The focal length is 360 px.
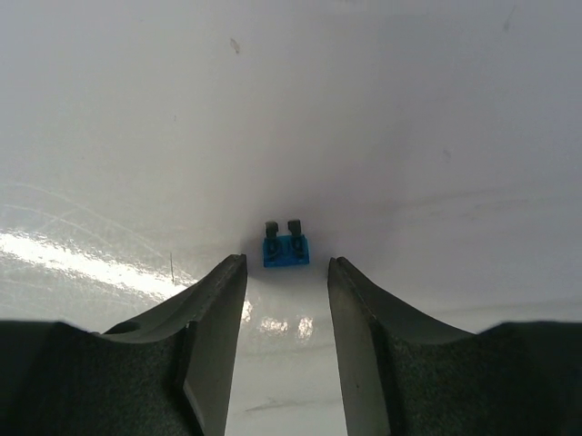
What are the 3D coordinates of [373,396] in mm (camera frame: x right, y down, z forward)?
(16, 35, 71)

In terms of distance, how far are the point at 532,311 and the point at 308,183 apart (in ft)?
0.386

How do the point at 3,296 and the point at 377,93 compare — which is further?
the point at 3,296

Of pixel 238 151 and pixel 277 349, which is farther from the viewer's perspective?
pixel 277 349

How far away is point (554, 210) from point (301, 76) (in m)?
0.117

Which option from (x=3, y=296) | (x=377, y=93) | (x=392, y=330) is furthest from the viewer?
(x=3, y=296)

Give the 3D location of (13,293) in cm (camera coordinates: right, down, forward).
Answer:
(-12.4, 3.3, 15.6)

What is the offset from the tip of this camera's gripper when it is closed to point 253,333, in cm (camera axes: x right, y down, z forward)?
(-1.3, 3.4, 1.4)

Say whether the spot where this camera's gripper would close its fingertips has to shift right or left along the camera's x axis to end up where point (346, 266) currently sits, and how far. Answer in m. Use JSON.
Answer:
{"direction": "right", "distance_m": 0.024}

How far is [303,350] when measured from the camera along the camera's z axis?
0.543ft

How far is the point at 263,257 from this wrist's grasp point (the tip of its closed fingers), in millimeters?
8

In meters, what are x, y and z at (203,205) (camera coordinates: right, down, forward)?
(-0.037, -0.006, 0.145)

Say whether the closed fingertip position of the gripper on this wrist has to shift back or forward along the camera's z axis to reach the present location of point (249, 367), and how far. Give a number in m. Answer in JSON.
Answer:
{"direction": "forward", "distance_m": 0.019}

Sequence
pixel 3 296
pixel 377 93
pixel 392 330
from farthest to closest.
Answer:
pixel 3 296
pixel 377 93
pixel 392 330

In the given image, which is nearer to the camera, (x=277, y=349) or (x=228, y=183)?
(x=228, y=183)

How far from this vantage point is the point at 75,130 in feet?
0.445

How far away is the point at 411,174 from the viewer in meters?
0.141

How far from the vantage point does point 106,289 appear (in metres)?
0.156

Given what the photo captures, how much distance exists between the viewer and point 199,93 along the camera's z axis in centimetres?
13.2

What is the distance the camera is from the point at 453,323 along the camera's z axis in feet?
0.531

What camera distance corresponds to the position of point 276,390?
0.565 ft

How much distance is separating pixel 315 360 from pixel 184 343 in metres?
0.115

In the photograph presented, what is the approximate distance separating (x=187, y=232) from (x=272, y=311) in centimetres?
5.1

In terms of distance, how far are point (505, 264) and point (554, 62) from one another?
0.265ft

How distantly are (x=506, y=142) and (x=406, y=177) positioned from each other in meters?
0.041

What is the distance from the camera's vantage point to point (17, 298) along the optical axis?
0.515 feet

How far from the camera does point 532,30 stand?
0.126 metres
